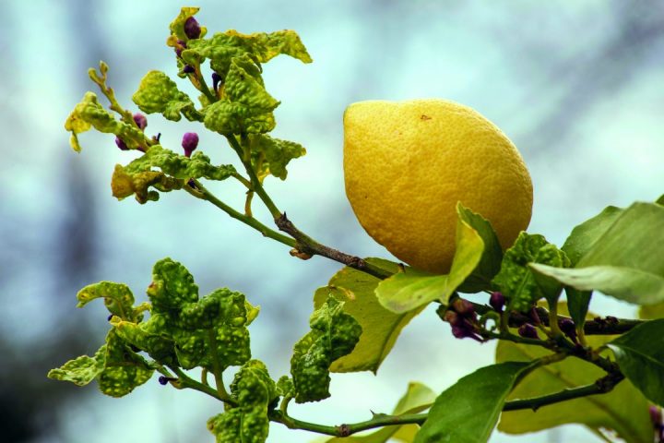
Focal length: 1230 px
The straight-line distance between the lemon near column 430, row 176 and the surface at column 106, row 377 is 0.155 m.
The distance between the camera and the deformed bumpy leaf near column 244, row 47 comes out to 0.516 m.
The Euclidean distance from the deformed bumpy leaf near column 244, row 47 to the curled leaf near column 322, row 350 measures 0.131 m.
